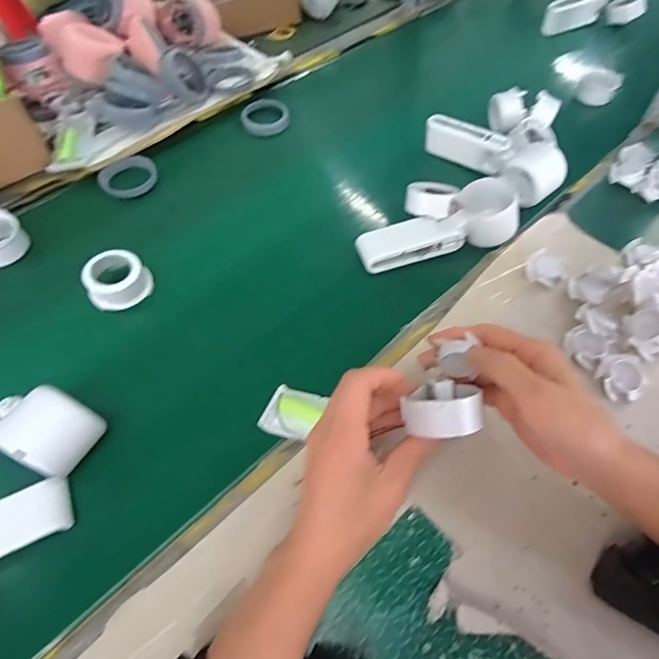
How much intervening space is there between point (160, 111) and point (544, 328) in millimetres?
513

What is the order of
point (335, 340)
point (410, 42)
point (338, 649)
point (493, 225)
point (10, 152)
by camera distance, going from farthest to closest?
1. point (410, 42)
2. point (335, 340)
3. point (10, 152)
4. point (493, 225)
5. point (338, 649)

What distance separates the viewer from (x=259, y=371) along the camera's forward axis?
0.581 m

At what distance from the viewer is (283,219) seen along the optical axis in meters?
0.622

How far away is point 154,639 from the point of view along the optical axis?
0.291m

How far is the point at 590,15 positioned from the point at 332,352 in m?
0.694

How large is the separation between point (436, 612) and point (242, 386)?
357 mm

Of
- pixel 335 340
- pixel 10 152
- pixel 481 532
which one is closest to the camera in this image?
pixel 481 532

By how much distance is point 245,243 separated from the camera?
0.602 meters

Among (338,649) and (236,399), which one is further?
(236,399)

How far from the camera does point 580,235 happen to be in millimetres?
434

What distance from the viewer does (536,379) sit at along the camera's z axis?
261 millimetres

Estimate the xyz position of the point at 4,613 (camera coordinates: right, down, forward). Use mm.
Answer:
(-223, 197, 330)

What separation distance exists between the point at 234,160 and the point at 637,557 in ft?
1.951

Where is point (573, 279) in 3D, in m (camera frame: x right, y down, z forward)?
(0.235, -0.048, 0.400)

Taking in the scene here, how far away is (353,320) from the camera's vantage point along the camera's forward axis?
63.0cm

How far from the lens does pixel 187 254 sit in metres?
0.564

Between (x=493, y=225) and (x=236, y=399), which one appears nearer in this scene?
(x=493, y=225)

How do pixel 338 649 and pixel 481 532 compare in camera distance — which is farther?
pixel 481 532

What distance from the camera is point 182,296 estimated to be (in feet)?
1.815

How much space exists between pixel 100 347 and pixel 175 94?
0.324 m

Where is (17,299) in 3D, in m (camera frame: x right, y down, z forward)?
(-0.306, -0.030, 0.471)

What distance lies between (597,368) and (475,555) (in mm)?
190
